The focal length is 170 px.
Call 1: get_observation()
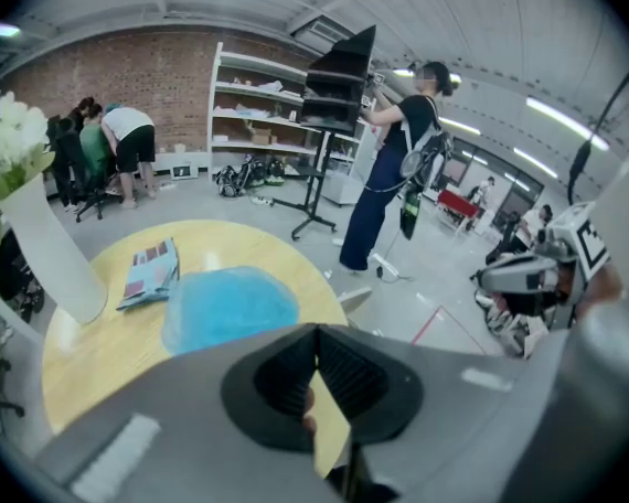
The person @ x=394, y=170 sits 3.0 feet from the camera.
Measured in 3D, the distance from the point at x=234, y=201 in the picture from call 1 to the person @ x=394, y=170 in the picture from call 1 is 6.0 feet.
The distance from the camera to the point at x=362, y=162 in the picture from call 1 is 11.9 feet.
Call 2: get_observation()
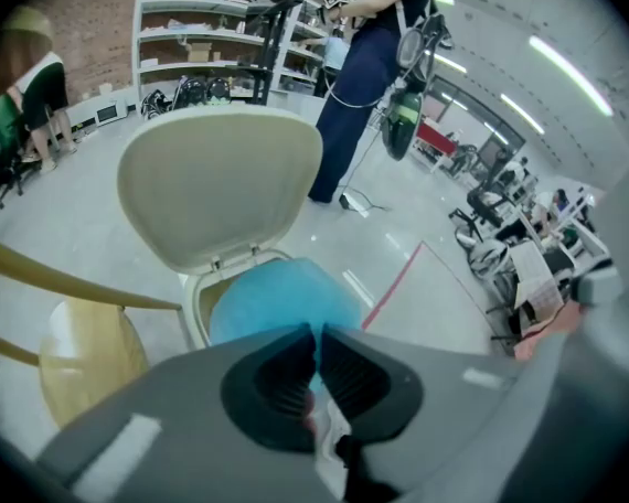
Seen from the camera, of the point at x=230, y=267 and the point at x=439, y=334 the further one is the point at x=439, y=334.
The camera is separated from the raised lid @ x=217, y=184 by 0.4 feet.
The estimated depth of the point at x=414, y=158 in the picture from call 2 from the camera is 10.3 feet.
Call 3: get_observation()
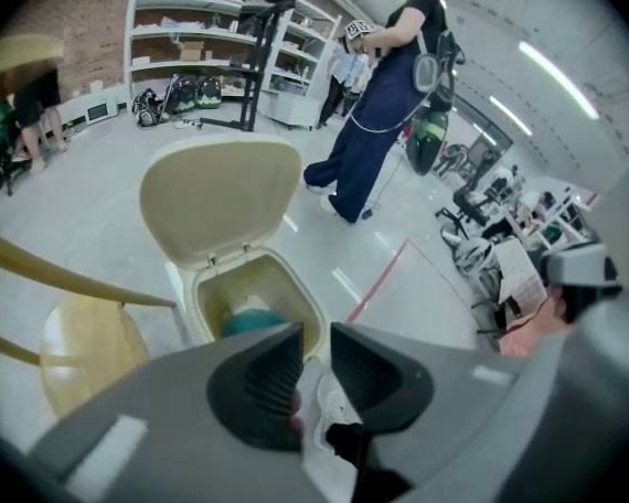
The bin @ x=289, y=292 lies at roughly 1.2 feet from the camera.
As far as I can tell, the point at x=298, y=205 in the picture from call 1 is 6.3 feet from the camera.
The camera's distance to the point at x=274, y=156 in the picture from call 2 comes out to 0.4 feet.
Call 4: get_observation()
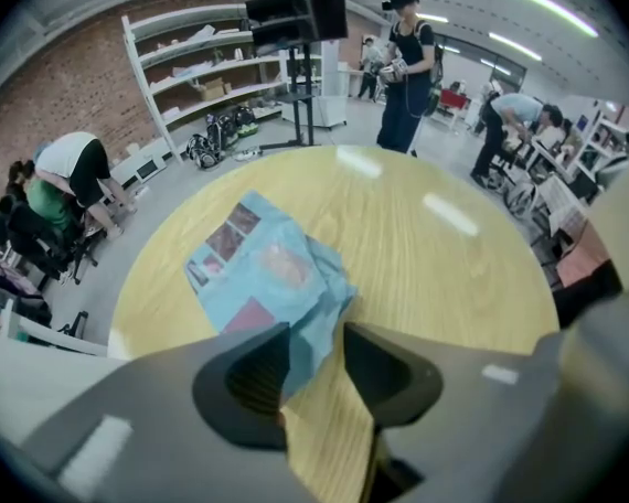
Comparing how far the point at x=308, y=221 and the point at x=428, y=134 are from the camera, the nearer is the point at x=308, y=221.
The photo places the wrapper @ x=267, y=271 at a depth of 0.5 feet.
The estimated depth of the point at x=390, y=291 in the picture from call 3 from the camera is 3.1 feet.
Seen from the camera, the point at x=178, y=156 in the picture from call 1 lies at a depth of 6.7 feet.
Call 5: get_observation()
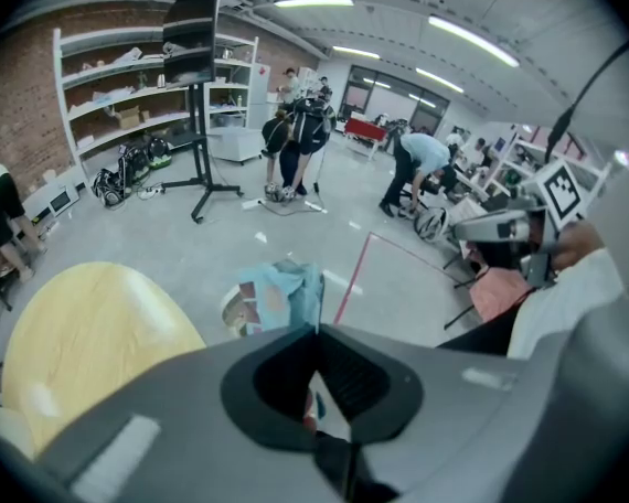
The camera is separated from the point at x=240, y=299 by 1.2 feet.
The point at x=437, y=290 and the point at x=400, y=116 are 20.2 feet apart.
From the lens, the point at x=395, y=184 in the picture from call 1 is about 3.2 feet away.
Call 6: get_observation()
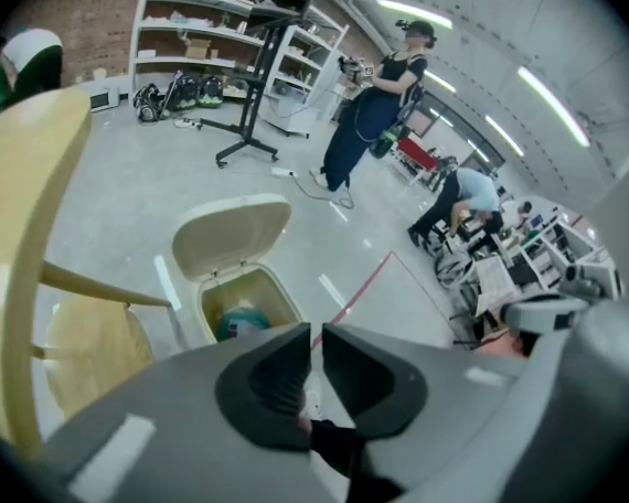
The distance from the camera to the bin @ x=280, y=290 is 1.3 feet.
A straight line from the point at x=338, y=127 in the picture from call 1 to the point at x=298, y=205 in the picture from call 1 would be 3.4 feet long.
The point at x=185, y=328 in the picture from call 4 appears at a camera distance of 0.4 feet.
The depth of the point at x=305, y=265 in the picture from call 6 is 3.1 feet.
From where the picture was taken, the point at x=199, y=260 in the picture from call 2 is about 0.7 feet away.
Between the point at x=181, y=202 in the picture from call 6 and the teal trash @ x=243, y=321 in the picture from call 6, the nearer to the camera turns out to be the teal trash @ x=243, y=321 in the picture from call 6.
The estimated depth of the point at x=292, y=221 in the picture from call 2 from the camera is 0.8 feet.
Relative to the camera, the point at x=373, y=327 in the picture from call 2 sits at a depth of 2.3 feet.
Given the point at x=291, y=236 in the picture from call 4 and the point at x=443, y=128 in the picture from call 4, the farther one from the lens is the point at x=443, y=128 in the picture from call 4.
